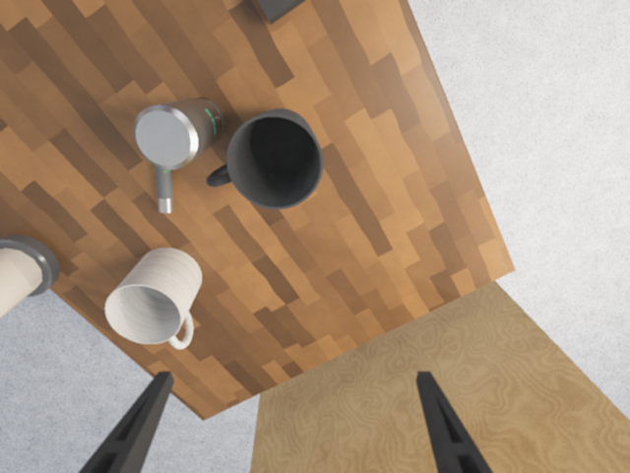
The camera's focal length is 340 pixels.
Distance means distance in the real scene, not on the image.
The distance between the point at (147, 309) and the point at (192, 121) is 30.3 cm.
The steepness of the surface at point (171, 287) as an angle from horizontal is 90°.
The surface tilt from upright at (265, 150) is 90°.
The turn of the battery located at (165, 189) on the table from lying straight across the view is 82°.
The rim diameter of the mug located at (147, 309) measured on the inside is 8.6 cm.
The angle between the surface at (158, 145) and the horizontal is 0°.
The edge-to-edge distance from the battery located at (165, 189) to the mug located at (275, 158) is 6.7 cm.
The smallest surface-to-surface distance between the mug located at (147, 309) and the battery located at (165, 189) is 5.8 cm.
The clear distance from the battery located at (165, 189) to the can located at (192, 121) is 3.9 cm.
